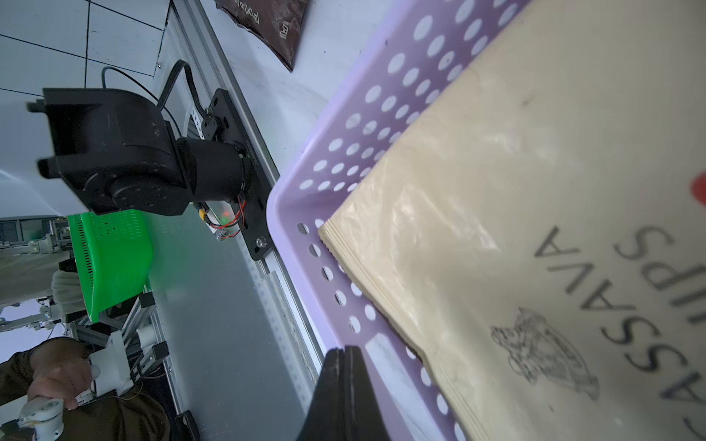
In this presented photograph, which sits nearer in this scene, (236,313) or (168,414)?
(236,313)

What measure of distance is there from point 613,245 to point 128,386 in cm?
99.8

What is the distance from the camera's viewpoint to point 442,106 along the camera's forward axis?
4.07 inches

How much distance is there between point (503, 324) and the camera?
0.096 m

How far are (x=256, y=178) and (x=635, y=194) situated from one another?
276 mm

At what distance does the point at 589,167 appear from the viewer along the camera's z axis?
0.077 meters

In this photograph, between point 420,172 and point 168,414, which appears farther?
point 168,414

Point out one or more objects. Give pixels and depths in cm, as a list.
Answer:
- orange-cream cassava chips bag (534, 191): 8.6 cm
- green crate (111, 259): 45.6 cm

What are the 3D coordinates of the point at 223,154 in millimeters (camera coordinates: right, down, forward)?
(-128, -66, 265)

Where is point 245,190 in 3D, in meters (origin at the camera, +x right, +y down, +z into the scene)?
(-0.113, -0.032, 0.286)

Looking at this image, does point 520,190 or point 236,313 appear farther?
point 236,313

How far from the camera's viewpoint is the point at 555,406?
0.089 m

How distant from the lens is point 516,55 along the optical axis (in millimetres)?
87

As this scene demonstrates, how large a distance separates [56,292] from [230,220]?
2.076 meters

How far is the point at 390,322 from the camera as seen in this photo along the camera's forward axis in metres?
0.127

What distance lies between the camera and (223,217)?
1.075 feet

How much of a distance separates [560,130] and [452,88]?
41 millimetres

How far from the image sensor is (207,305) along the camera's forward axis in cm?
39.9
